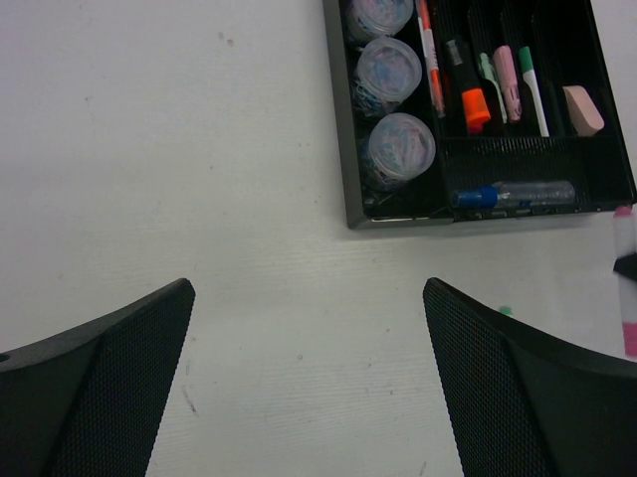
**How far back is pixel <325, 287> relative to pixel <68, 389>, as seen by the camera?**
Taking pixel <68, 389> as the reference, pixel <325, 287> is farther away by 280 mm.

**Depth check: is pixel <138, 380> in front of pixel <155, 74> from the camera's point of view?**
Yes

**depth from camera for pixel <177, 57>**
Pixel <177, 57> sits 368 mm from the camera.

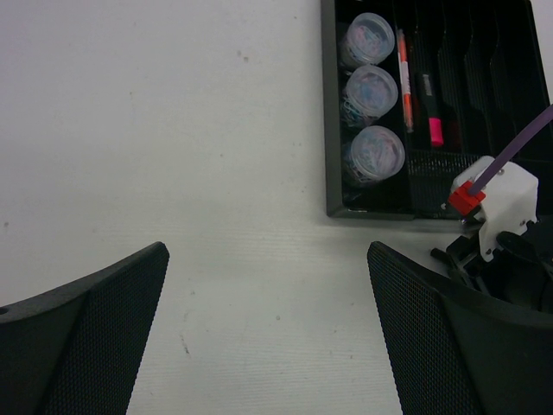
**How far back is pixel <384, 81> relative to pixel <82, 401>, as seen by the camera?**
Taking pixel <82, 401> as the reference, pixel <384, 81> is farther away by 297 mm.

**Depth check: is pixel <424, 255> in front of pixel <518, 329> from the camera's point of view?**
No

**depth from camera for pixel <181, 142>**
Pixel <181, 142> sits 376 mm from the camera.

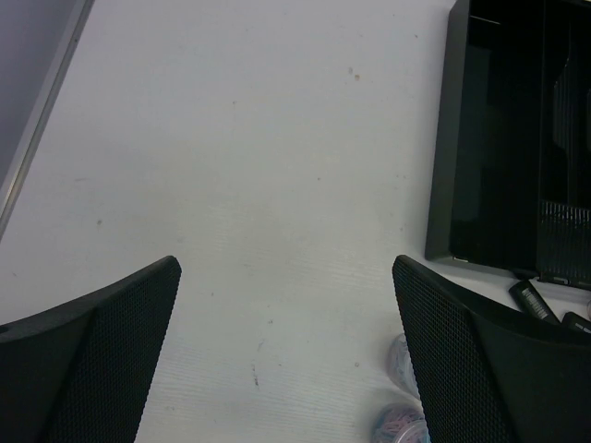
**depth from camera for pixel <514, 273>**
Pixel <514, 273> sits 347 mm from the camera.

